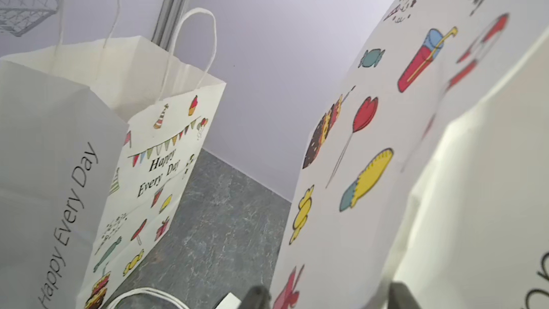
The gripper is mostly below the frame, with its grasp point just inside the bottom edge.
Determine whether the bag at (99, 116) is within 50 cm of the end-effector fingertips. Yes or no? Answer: Yes
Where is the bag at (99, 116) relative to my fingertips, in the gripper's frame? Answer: Left: 20.9 cm, down: 6.3 cm, forward: 22.1 cm
